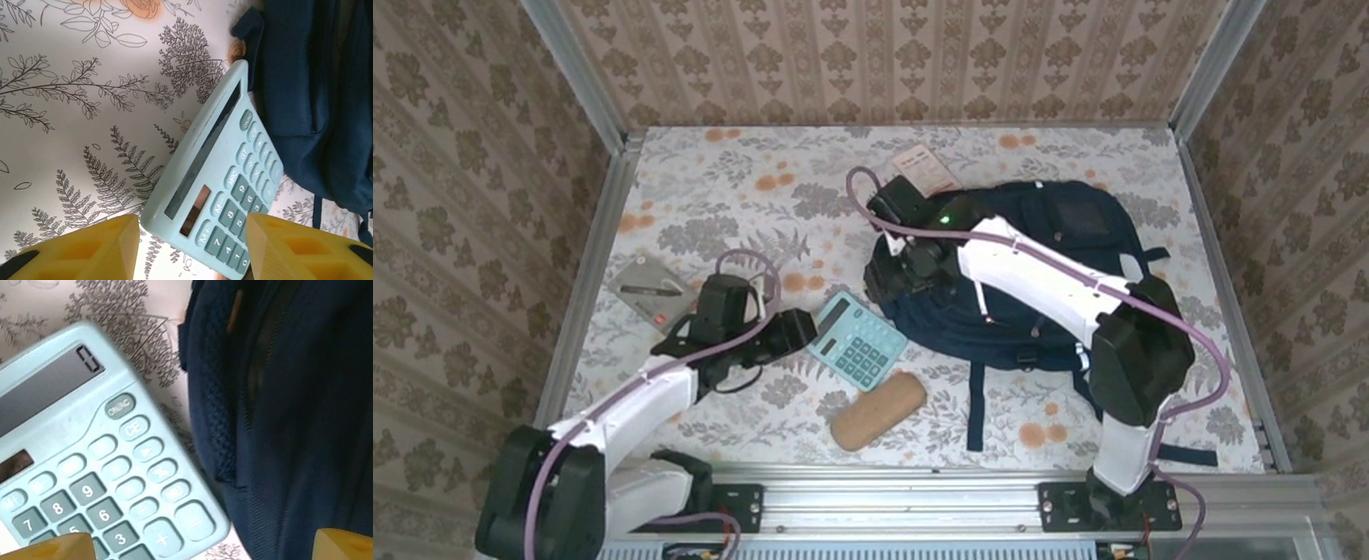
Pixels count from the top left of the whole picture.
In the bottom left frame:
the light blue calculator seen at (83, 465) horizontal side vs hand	Left
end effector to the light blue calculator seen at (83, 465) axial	10.4cm
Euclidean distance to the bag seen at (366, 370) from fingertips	9.0cm
